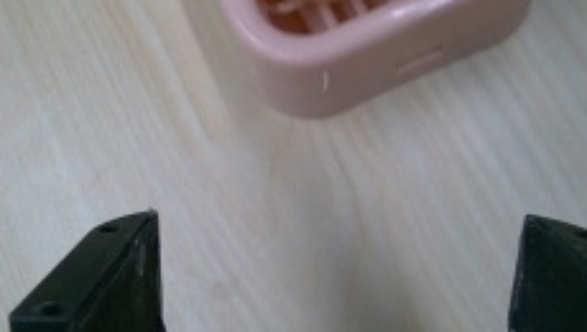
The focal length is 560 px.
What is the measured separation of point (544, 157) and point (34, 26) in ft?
0.531

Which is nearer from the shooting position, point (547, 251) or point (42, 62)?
point (547, 251)

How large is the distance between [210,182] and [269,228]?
0.073 ft

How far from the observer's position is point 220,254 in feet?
0.512

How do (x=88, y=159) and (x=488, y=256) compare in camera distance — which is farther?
(x=88, y=159)

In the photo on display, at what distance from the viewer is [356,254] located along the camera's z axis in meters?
0.151

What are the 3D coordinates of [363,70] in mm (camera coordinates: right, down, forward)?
(18, -24, 142)

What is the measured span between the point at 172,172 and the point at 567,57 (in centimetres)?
11.7

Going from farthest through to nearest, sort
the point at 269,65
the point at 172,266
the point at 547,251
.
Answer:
the point at 172,266
the point at 269,65
the point at 547,251

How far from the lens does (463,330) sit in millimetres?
143

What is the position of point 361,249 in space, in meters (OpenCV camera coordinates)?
(0.018, 0.023, 0.152)

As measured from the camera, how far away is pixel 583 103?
0.509ft

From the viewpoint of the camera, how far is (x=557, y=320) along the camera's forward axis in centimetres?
8.4

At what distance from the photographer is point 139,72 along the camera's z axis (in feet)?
0.569

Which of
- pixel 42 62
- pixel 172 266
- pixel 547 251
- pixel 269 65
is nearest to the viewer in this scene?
pixel 547 251

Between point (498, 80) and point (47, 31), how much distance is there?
14.1cm

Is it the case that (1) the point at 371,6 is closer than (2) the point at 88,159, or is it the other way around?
(1) the point at 371,6

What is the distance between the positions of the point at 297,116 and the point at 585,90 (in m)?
0.080

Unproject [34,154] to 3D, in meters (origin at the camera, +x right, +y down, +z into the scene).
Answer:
(-0.080, -0.003, 0.171)

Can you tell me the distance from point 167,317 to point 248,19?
84mm

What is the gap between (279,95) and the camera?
152 mm

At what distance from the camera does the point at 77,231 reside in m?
0.163

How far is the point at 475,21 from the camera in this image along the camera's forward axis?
0.143 meters
